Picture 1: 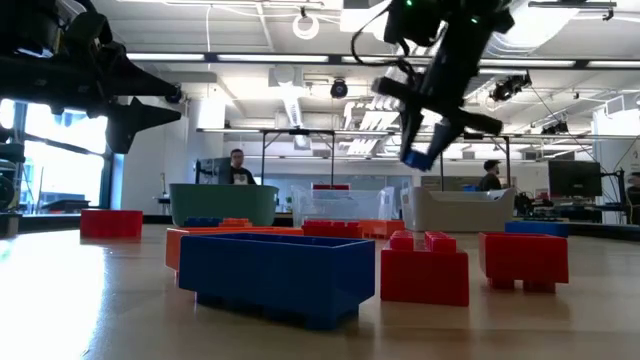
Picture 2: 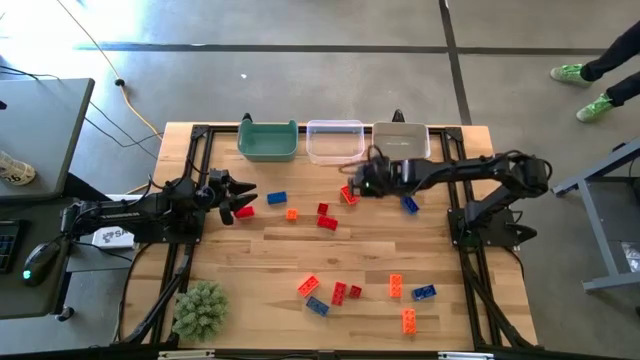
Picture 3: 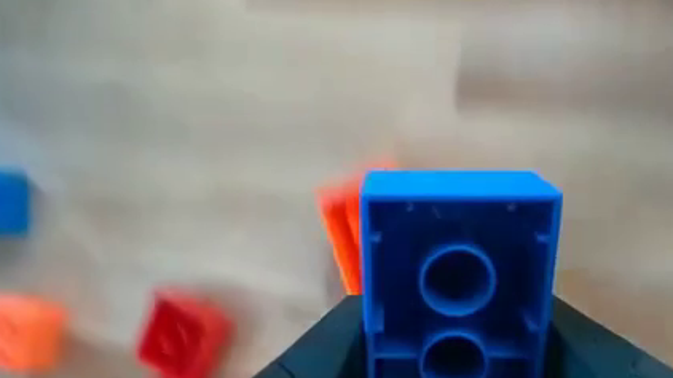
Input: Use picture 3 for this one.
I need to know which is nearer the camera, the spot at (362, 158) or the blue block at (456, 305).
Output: the blue block at (456, 305)
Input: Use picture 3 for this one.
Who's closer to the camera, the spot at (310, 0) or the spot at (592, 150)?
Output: the spot at (592, 150)
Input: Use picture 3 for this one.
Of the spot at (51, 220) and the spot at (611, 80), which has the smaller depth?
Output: the spot at (611, 80)
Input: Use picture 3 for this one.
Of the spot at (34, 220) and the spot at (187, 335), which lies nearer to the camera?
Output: the spot at (187, 335)
